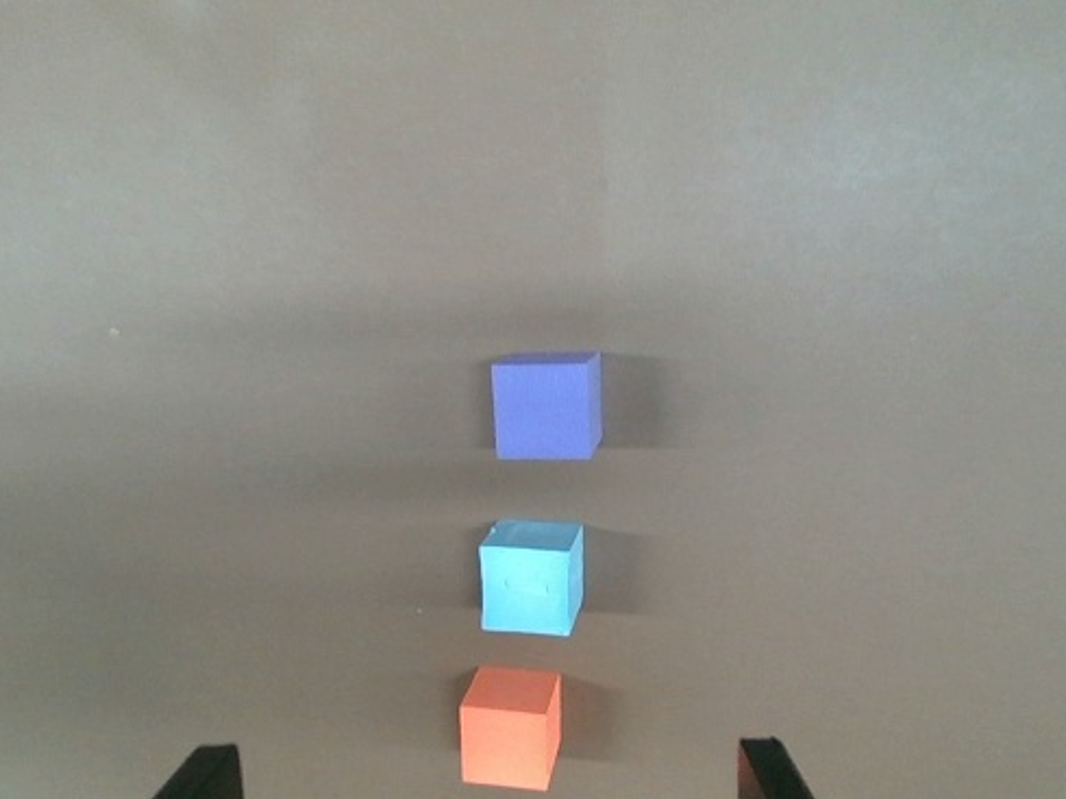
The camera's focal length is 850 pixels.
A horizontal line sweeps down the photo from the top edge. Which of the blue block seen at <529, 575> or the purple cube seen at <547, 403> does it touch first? the purple cube
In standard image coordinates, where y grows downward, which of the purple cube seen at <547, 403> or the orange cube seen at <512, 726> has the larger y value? the orange cube
